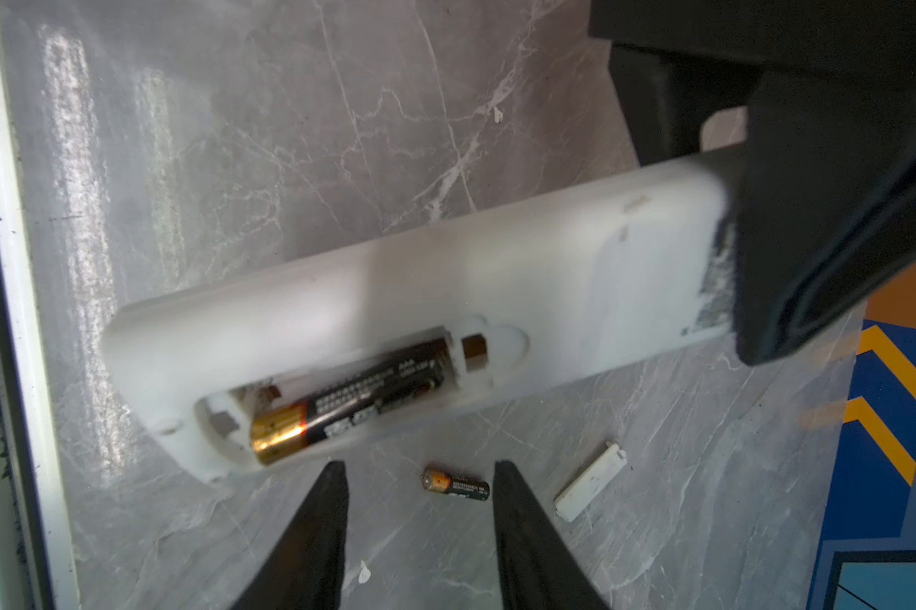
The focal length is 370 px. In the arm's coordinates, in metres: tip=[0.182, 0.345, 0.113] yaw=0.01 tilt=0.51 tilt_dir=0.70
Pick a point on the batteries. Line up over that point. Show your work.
Batteries: at (357, 401)
Going straight down, the gripper lands at: (343, 348)
Offset right in the image ~ -0.016 m (measured in the arm's xy plane; from this camera angle, the point appears right of the landing spot)
Offset up in the image ~ 0.024 m (measured in the arm's xy plane; from this camera angle, the point appears below the landing spot)
Image right, in the arm's axes = (cos(yaw), sin(yaw)) = (cos(0.01), sin(0.01)) = (1.000, 0.010)
Image up, in the arm's axes = (-sin(yaw), cos(yaw)) = (-0.010, 1.000)
Move = offset right * image right + offset up * image up = -0.016 * (1.000, 0.010) + 0.024 * (-0.010, 1.000) = (-0.016, 0.024) m
Goal = tip + move = (0.182, 0.345) + (-0.016, 0.024) = (0.166, 0.369) m
Distance to move = sqrt((-0.016)**2 + 0.024**2) = 0.029 m
Lined up already (within 0.02 m)? 0.029 >= 0.02, so no
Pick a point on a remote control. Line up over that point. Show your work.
Remote control: at (426, 286)
Going straight down, the gripper lands at: (343, 348)
Offset right in the image ~ -0.005 m (measured in the arm's xy plane; from this camera angle, the point appears right of the landing spot)
Offset up in the image ~ 0.050 m
Image right, in the arm's axes = (cos(yaw), sin(yaw)) = (cos(0.01), sin(0.01)) = (1.000, 0.010)
Image up, in the arm's axes = (-sin(yaw), cos(yaw)) = (-0.010, 1.000)
Move = offset right * image right + offset up * image up = -0.005 * (1.000, 0.010) + 0.050 * (-0.010, 1.000) = (-0.005, 0.050) m
Goal = tip + move = (0.182, 0.345) + (-0.005, 0.050) = (0.177, 0.395) m
Distance to move = sqrt((-0.005)**2 + 0.050**2) = 0.050 m
Lined up already (within 0.02 m)? 0.050 >= 0.02, so no
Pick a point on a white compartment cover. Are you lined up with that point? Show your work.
White compartment cover: at (589, 481)
Going straight down, the gripper lands at: (343, 348)
Offset right in the image ~ 0.167 m
Offset up in the image ~ -0.115 m
Image right, in the arm's axes = (cos(yaw), sin(yaw)) = (cos(0.01), sin(0.01)) = (1.000, 0.010)
Image up, in the arm's axes = (-sin(yaw), cos(yaw)) = (-0.010, 1.000)
Move = offset right * image right + offset up * image up = 0.167 * (1.000, 0.010) + (-0.115) * (-0.010, 1.000) = (0.168, -0.113) m
Goal = tip + move = (0.182, 0.345) + (0.168, -0.113) = (0.350, 0.232) m
Distance to move = sqrt(0.168**2 + (-0.113)**2) = 0.202 m
Lined up (within 0.02 m)? 0.202 >= 0.02, so no
